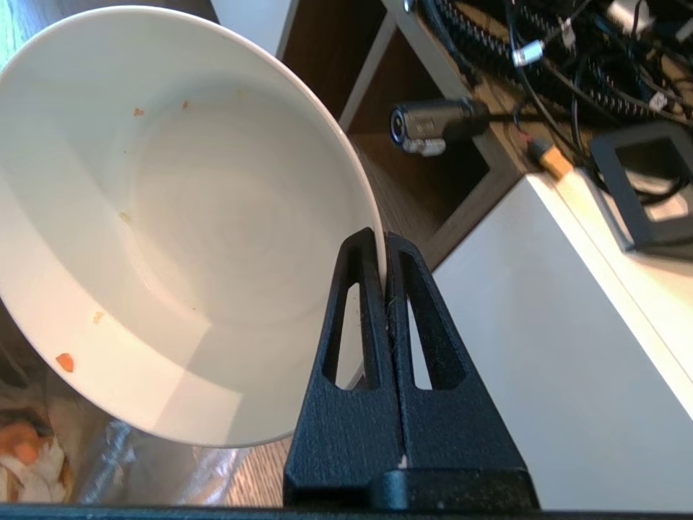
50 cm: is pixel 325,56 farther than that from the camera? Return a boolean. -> true
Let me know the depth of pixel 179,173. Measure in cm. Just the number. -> 16.7
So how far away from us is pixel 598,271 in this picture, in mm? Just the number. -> 294
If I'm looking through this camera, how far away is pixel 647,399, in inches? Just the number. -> 10.4
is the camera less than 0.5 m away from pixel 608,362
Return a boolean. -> true
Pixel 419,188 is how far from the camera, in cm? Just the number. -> 53.5
